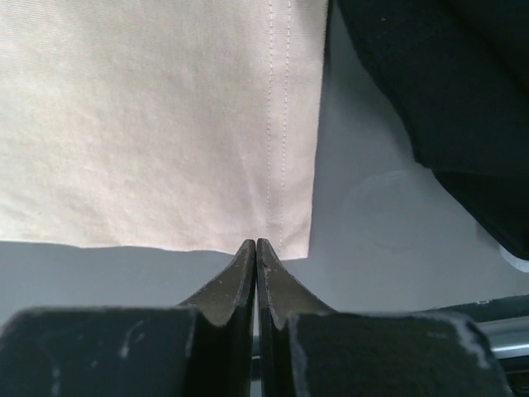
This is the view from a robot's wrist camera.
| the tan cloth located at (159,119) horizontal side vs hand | left |
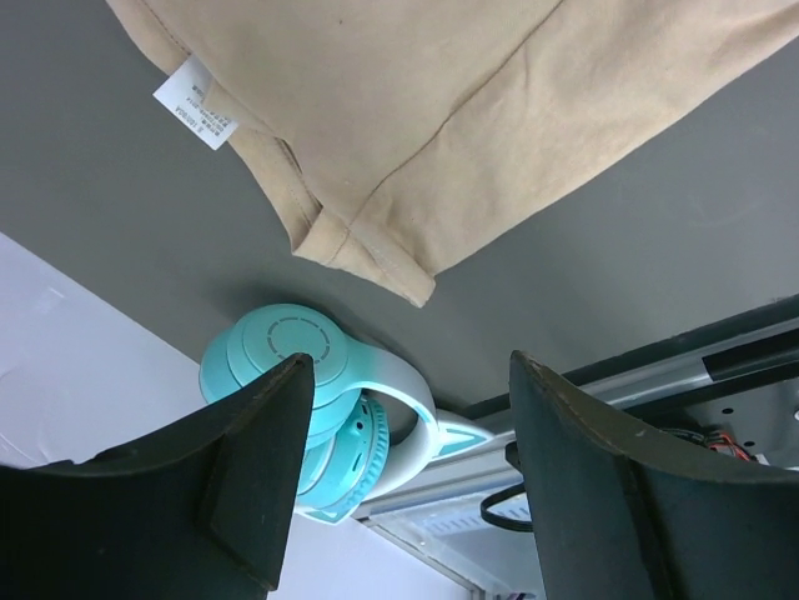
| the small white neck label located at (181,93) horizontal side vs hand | left |
